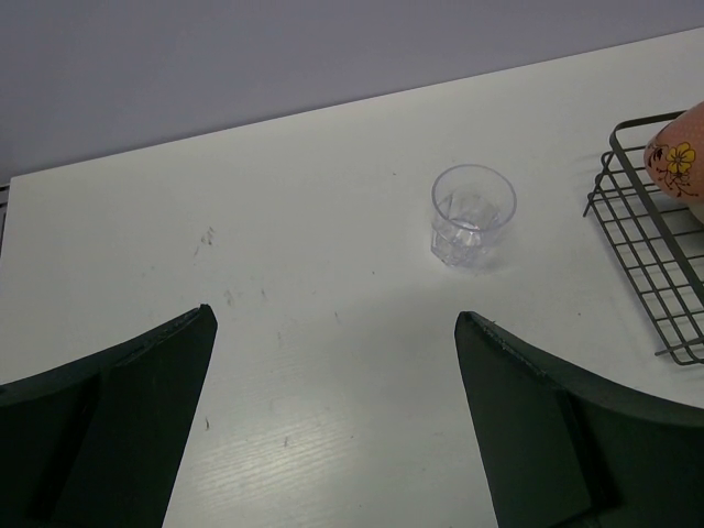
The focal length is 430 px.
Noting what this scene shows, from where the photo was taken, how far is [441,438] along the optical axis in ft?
1.321

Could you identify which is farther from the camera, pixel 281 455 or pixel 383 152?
pixel 383 152

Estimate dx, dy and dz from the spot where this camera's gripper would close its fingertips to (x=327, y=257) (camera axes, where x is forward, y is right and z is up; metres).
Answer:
(0.349, -0.021, 0.028)

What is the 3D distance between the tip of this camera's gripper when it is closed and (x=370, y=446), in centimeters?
29.4

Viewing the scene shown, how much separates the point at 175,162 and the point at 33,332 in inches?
10.41

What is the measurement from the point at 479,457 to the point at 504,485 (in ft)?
1.062

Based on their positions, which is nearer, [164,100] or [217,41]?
[217,41]

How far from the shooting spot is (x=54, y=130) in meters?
0.537

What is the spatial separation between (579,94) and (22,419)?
724 mm

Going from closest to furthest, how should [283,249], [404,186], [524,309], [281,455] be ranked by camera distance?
[281,455] → [524,309] → [283,249] → [404,186]

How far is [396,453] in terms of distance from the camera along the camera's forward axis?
39.7cm

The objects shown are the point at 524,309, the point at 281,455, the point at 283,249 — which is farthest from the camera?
the point at 283,249

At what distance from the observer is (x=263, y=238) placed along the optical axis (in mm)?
515

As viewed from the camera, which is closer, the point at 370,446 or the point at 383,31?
the point at 370,446

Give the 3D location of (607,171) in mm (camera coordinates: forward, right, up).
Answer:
(461, 278, 104)

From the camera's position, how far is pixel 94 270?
50.1 cm

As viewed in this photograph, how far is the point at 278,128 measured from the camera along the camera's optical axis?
23.62 inches

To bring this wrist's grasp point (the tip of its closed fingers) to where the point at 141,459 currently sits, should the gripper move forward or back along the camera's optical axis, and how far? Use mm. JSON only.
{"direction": "back", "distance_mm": 49}

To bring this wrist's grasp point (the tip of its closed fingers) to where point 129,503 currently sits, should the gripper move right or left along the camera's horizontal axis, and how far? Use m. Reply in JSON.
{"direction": "left", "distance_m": 0.044}

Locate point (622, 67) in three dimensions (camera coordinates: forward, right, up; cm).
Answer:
(64.2, 41.0, 30.1)

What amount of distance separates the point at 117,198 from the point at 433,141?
0.422 meters

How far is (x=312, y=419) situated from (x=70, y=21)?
473 millimetres

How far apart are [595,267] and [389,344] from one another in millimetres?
252

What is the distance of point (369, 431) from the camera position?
1.336 ft

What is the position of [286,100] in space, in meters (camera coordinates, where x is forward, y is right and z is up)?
(0.592, -0.088, 0.229)

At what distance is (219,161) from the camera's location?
0.575m

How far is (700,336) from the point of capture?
42.1 cm
